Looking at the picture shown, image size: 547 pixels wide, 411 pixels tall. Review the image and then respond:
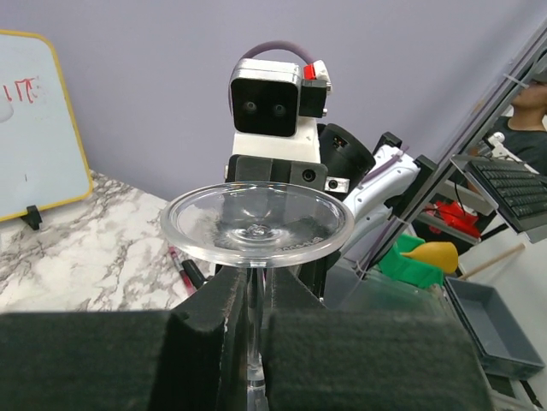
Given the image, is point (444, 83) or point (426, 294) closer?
point (444, 83)

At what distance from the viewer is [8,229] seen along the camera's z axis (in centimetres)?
53.3

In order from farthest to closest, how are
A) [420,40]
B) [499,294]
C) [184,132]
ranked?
[499,294], [184,132], [420,40]

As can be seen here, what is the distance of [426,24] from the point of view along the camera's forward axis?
22.35 inches

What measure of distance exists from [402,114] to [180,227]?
0.64m

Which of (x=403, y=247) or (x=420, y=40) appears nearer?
(x=420, y=40)

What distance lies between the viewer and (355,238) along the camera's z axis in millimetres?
519

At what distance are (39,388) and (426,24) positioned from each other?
0.69 meters

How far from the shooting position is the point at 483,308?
245.4 cm

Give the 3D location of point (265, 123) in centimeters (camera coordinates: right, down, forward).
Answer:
(-0.7, -5.5, 21.4)

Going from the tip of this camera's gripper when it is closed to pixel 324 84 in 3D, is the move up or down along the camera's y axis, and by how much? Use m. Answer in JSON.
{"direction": "up", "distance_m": 0.096}

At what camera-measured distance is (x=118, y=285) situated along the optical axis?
0.54 m

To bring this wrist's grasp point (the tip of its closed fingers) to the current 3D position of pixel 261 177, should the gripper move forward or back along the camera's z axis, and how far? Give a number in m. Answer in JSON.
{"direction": "forward", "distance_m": 0.050}

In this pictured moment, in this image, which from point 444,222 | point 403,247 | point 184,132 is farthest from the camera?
point 444,222

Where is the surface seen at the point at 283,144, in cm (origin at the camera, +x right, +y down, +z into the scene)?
(0.5, -4.2, 21.8)

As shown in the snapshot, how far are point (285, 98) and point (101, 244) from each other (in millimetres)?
513

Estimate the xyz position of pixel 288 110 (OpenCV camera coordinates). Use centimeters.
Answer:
(0.7, -6.1, 20.7)

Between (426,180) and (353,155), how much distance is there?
0.26 m

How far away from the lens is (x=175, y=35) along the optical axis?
60.5 cm

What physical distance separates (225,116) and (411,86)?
1.199ft

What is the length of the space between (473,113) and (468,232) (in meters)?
0.86

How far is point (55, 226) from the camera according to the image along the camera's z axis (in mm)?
575

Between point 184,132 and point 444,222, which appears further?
point 444,222

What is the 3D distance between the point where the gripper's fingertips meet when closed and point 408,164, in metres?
0.38

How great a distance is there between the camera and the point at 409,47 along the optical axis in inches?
23.21

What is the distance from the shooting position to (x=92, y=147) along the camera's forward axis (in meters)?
0.74

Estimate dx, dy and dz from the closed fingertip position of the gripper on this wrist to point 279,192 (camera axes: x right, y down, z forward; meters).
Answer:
(0.008, -0.027, 0.003)
